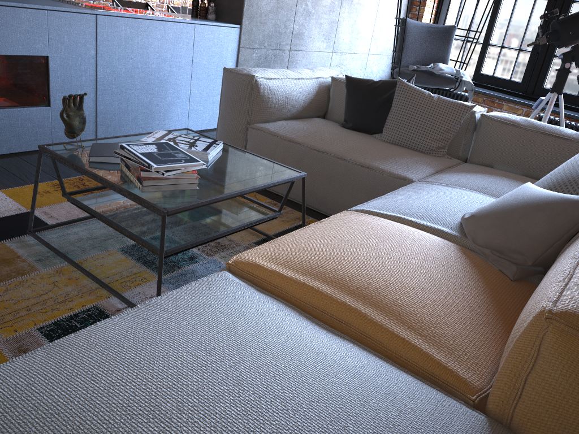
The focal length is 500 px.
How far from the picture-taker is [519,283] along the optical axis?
1.54 metres

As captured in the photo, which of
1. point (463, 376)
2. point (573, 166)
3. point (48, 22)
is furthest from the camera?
point (48, 22)

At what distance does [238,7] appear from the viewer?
399cm

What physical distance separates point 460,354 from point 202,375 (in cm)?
61

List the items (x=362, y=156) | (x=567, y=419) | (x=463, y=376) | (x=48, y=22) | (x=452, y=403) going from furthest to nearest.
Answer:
(x=48, y=22)
(x=362, y=156)
(x=463, y=376)
(x=452, y=403)
(x=567, y=419)

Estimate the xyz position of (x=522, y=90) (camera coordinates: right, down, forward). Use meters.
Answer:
(2.49, -1.38, 5.35)

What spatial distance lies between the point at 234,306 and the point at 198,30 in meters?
3.01

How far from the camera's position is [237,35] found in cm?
403

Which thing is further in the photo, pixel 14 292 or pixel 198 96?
pixel 198 96

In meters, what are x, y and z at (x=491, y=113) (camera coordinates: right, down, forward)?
(1.20, -0.63, 2.98)

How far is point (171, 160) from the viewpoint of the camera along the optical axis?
1733mm

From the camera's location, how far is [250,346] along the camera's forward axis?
3.44 ft

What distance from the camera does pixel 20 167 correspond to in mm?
2800

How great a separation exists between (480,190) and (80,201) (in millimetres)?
1768

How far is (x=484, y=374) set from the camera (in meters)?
1.13

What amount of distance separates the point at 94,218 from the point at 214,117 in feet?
6.62

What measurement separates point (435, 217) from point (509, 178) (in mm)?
900

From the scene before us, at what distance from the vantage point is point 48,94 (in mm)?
3010

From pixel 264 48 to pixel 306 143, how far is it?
1.87 m

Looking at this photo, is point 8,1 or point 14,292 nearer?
point 14,292

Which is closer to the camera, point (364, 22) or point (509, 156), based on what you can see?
point (509, 156)

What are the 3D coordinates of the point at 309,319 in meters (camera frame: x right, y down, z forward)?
(0.05, 0.25, 1.25)

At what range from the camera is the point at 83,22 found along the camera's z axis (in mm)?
3006
